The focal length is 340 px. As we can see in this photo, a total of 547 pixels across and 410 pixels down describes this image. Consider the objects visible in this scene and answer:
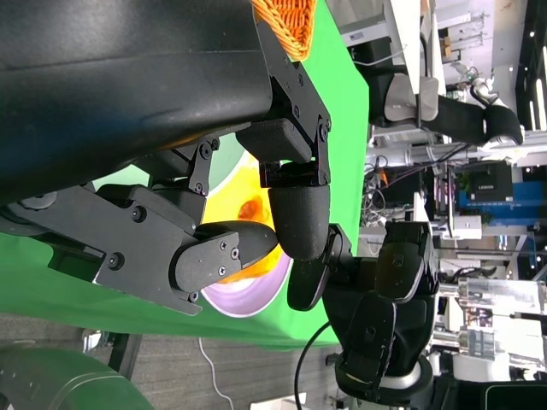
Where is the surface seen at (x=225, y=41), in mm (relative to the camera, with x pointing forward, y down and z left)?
(78, -38, 13)

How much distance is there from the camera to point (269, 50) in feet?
0.35

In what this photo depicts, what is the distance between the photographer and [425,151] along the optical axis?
266.4 cm

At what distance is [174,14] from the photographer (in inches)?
2.66

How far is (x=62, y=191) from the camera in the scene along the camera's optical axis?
0.07 m

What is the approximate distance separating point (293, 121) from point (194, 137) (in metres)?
0.06

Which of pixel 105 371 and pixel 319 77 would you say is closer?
pixel 105 371

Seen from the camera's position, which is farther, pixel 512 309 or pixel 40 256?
pixel 512 309

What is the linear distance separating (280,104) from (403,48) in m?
1.21

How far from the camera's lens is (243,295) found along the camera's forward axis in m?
0.36

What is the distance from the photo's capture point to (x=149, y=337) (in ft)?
3.37

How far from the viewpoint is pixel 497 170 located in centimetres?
293.5

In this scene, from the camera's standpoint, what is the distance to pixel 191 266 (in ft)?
0.33

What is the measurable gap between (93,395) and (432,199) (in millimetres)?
3427

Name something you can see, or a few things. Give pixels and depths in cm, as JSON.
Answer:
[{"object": "plate", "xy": [255, 295], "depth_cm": 37.7}, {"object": "bread", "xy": [244, 201], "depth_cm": 31.7}]

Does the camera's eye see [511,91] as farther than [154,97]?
Yes

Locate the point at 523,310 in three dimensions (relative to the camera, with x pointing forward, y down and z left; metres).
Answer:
(1.259, 0.398, -0.925)

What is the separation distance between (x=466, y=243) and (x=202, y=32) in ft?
17.46
